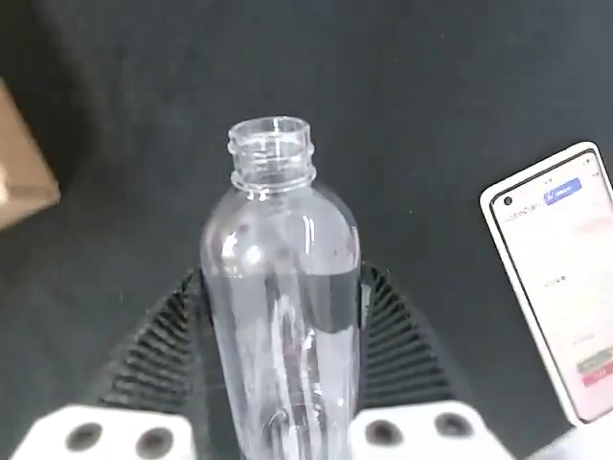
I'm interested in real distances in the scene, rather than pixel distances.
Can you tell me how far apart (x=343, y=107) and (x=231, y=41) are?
0.219 ft

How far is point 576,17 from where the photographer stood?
247mm

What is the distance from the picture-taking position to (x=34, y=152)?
217 mm

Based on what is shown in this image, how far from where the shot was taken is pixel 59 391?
0.238 meters

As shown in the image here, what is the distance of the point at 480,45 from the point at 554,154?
0.076m

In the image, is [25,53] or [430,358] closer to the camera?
[430,358]

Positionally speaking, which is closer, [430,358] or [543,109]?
[430,358]

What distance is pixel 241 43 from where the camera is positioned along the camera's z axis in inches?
8.79

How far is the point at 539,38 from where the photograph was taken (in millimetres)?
246

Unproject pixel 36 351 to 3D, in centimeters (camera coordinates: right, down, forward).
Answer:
(-13.9, 6.6, 23.3)

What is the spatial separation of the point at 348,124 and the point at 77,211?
14.9cm

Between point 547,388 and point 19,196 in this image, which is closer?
point 19,196

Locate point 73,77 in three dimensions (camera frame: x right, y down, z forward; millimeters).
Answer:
(-113, -75, 219)

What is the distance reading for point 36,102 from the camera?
219 millimetres

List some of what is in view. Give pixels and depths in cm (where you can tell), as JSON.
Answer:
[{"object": "clear bottle", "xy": [278, 221]}, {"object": "box", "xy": [24, 168], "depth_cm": 20.6}, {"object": "phone", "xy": [560, 278], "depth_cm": 26.3}]

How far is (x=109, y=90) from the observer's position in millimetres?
221

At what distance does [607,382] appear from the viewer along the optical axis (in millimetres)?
276

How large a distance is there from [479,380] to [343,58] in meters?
0.204
